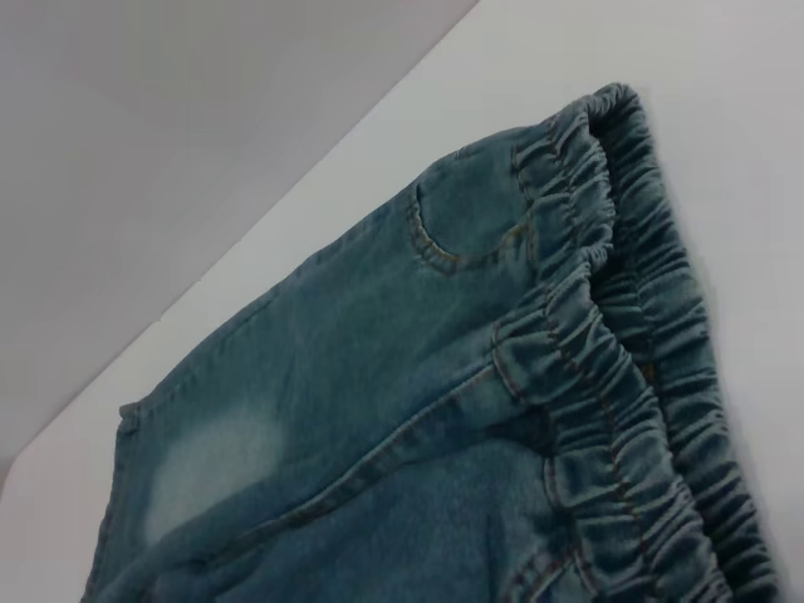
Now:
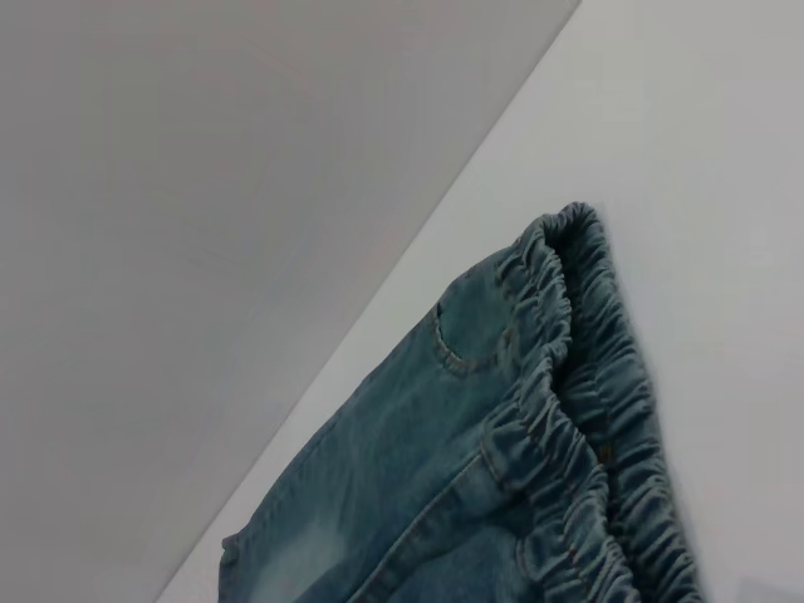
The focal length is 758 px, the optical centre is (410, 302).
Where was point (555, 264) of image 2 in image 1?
[600, 158]
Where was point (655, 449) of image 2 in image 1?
[713, 380]
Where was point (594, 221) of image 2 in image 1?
[637, 109]
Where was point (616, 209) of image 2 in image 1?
[665, 98]
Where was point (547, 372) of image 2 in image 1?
[585, 279]
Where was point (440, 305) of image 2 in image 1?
[420, 187]
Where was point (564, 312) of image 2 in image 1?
[608, 215]
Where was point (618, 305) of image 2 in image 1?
[669, 211]
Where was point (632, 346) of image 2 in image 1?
[685, 258]
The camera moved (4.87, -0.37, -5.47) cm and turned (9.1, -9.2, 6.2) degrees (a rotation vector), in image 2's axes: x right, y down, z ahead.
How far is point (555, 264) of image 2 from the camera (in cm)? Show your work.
In image 1: (600, 158)
Lens distortion: small
Corrected for the turn = (600, 158) rotated by (-9.1, 9.2, -6.2) degrees = (720, 249)
Shift in x = 720 - 555 = 165 px
Pixels from centre = 720 - 410 = 310 px
Depth = (focal length * move right - pixels from centre * move ahead) / shift = (758 * 4.87 - 310 * (-5.47)) / 165 = (3691.46 - (-1695.7)) / 165 = 5387.16 / 165 = 32.6 cm
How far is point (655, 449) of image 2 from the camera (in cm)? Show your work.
In image 1: (713, 380)
Lens distortion: small
Corrected for the turn = (713, 380) rotated by (-9.1, 9.2, -6.2) degrees = (891, 472)
Shift in x = 891 - 655 = 236 px
Pixels from centre = 891 - 410 = 481 px
Depth = (focal length * move right - pixels from centre * move ahead) / shift = (758 * 4.87 - 481 * (-5.47)) / 236 = (3691.46 - (-2631.07)) / 236 = 6322.53 / 236 = 26.8 cm
